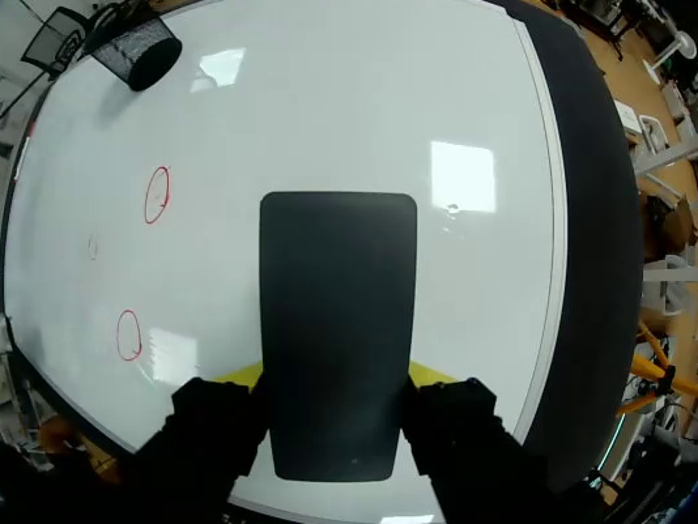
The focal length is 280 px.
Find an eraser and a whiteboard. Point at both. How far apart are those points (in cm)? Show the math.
Eraser: pixel (336, 326), depth ≈ 8.3 cm
Whiteboard: pixel (323, 118), depth ≈ 18.9 cm
Gap in the image plane ≈ 12.8 cm
Depth gap = 18.9 - 8.3 = 10.6 cm
Total distance = √(gap in the image plane² + depth gap²) = √(12.8² + 10.6²) = 16.6 cm
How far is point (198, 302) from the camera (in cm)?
19.5
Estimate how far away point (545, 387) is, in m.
0.16
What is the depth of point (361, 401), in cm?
8.5
